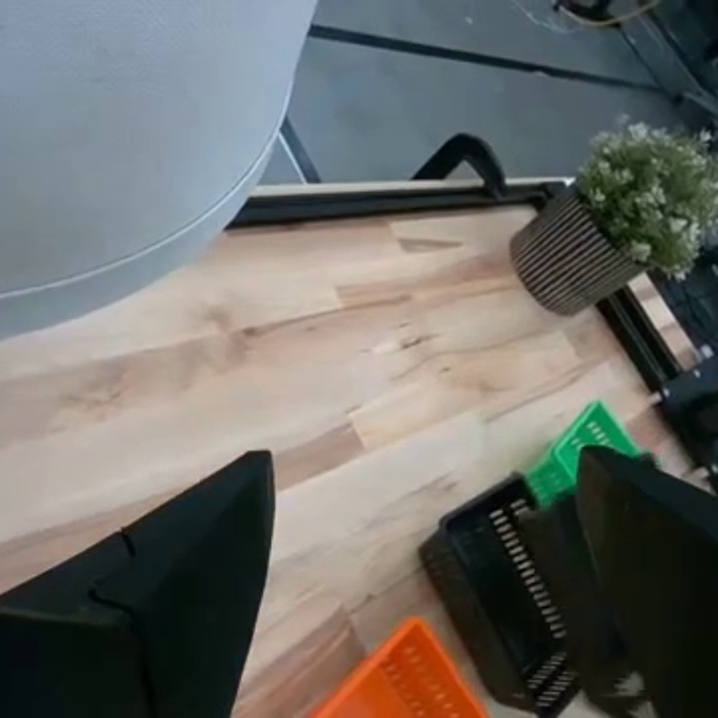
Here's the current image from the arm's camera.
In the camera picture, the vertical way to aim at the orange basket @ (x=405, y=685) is down.
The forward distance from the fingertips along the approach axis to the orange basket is 231 mm.
